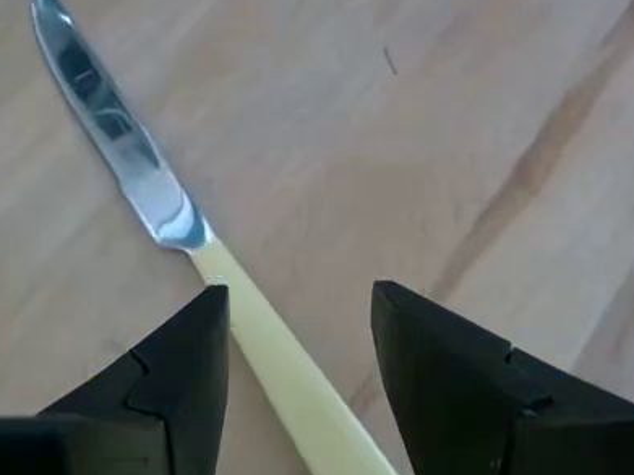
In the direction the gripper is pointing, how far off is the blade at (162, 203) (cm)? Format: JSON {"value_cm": 5.8}
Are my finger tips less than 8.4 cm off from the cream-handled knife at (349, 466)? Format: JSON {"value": true}
